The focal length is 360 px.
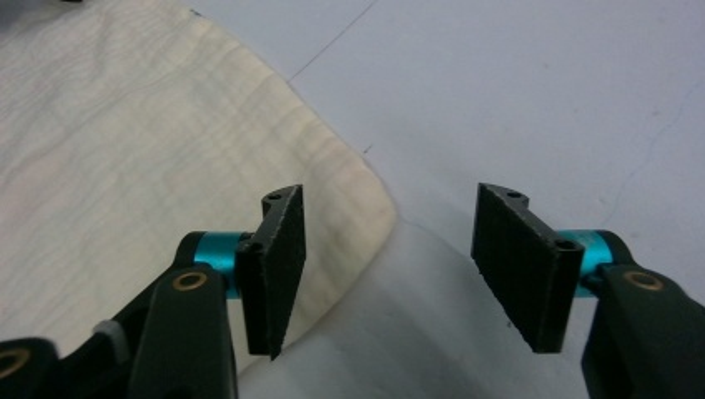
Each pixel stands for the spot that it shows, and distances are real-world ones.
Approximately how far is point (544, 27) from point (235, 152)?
0.135 m

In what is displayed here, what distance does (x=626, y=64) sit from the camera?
0.129 meters

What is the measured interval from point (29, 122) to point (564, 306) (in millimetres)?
247

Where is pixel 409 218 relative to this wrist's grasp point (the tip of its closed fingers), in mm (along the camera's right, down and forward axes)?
(10, 0, 6)

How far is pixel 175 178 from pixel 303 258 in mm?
73

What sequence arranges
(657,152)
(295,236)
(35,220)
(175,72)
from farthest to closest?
(175,72)
(35,220)
(657,152)
(295,236)

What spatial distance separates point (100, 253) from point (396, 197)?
0.115 meters

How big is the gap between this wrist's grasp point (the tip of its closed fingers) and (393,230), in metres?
0.008

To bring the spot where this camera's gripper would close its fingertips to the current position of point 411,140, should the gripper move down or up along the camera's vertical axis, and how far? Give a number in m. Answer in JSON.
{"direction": "up", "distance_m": 0.028}

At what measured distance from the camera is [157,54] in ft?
0.629

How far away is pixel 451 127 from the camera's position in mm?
132

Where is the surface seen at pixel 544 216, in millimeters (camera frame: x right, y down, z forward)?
(59, 5, 110)

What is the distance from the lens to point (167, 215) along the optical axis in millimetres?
140

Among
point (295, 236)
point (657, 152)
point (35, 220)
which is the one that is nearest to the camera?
point (295, 236)

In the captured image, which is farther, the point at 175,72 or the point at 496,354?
the point at 175,72

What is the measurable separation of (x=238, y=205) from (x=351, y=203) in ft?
0.142

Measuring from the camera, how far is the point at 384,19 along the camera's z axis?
0.546ft

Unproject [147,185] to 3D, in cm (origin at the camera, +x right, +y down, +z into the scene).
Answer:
(-8.5, -0.6, 14.9)

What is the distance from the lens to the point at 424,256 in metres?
0.112

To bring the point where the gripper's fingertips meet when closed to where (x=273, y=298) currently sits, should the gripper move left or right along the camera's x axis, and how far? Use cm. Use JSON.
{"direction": "left", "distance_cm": 2.4}

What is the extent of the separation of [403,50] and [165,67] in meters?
0.121

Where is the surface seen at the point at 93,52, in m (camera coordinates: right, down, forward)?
(-0.148, -0.084, 0.206)

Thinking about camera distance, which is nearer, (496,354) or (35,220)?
(496,354)

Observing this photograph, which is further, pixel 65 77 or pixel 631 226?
pixel 65 77

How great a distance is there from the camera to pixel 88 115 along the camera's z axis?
17.9cm

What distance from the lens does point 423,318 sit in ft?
0.340

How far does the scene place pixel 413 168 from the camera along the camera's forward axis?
0.416 feet
